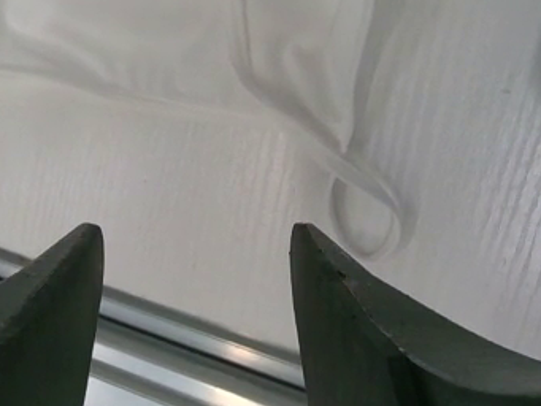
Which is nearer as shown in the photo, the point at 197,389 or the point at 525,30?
the point at 525,30

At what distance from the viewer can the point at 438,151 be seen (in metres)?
0.256

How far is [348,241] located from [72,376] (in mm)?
173

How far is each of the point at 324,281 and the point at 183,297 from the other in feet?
0.626

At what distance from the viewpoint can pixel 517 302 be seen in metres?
0.262

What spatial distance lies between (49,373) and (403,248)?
193 millimetres

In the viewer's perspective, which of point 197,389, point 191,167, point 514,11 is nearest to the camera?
point 514,11

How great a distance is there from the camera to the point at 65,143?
0.291 meters

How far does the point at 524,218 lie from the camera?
0.254 m

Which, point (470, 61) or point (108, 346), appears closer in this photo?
point (470, 61)

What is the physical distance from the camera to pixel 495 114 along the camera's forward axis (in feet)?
0.814

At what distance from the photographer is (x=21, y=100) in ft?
0.957

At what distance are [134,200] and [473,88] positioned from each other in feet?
0.510

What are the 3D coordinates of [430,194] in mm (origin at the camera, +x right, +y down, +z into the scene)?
(64, -4, 260)

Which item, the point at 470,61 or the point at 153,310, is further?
the point at 153,310

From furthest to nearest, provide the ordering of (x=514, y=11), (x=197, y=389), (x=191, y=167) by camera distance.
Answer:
1. (x=197, y=389)
2. (x=191, y=167)
3. (x=514, y=11)

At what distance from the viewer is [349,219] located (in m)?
0.269

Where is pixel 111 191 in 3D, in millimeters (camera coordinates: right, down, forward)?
(-75, -6, 291)

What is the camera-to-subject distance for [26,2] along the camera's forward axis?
27.8cm

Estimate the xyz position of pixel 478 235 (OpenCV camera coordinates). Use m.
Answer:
(0.083, 0.012, 0.259)

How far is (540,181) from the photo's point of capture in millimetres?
250

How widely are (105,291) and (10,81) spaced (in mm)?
113

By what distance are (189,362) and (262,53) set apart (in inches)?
5.87
